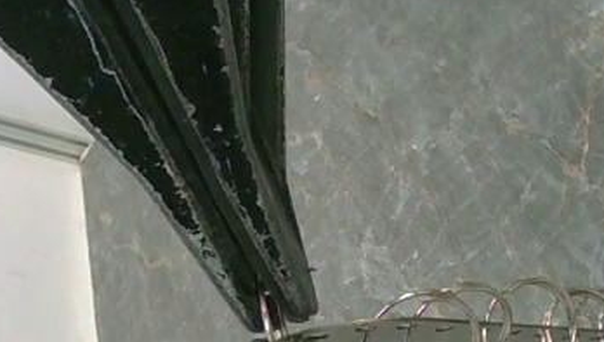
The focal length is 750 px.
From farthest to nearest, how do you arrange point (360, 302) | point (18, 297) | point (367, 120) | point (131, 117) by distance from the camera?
point (18, 297)
point (367, 120)
point (360, 302)
point (131, 117)

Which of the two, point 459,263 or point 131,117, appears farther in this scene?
point 459,263

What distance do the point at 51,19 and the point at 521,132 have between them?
407mm

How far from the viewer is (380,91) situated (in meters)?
0.591

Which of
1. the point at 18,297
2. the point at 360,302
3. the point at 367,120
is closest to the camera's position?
the point at 360,302

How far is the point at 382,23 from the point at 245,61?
49.1 centimetres

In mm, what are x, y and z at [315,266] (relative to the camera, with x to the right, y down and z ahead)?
(10, 78, 600)

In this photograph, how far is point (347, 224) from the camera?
58.3 cm

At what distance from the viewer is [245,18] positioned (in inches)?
5.34

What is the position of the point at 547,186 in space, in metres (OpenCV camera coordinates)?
(0.146, 0.010, 0.451)

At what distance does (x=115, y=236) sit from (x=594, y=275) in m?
0.631

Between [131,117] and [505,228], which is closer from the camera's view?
[131,117]

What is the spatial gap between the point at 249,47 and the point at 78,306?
86.2 cm

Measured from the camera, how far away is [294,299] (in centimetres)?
13.6

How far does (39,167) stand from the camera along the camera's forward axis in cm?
103.4

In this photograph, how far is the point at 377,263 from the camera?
1.793 ft

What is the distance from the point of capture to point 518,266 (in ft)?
1.486

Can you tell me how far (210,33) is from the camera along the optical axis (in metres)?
0.111

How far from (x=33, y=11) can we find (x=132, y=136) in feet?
0.074

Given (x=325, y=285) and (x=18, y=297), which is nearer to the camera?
(x=325, y=285)

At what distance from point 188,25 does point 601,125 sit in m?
0.374

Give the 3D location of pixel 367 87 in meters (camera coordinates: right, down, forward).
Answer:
(0.051, -0.064, 0.605)

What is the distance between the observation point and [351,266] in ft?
1.864
